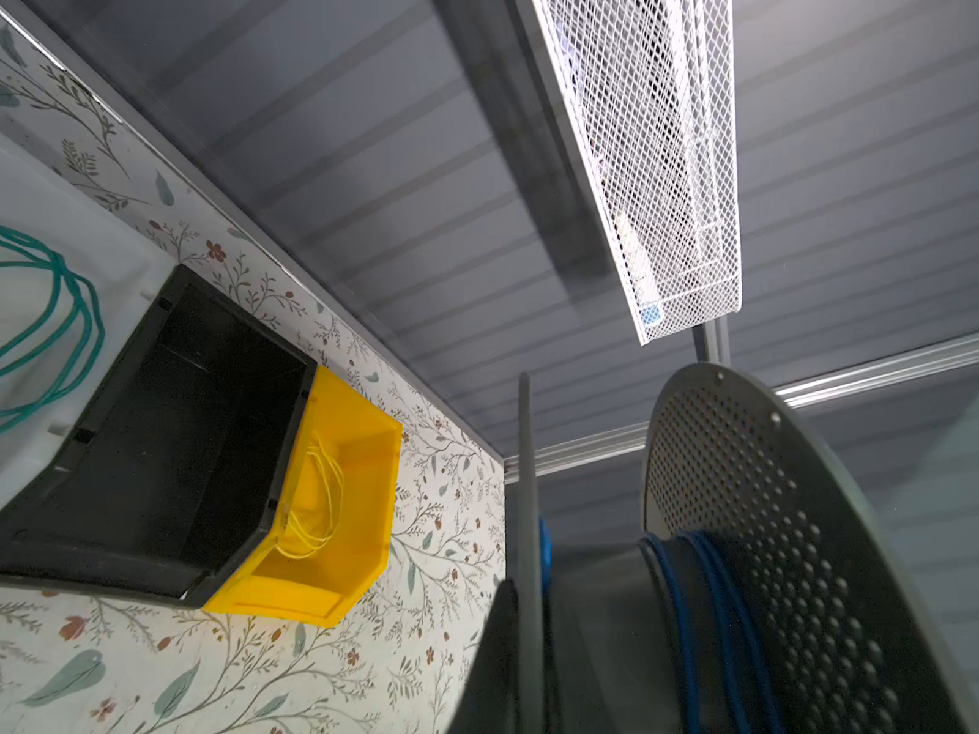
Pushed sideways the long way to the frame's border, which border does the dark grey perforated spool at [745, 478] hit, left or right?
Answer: left
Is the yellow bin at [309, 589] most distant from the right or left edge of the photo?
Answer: right
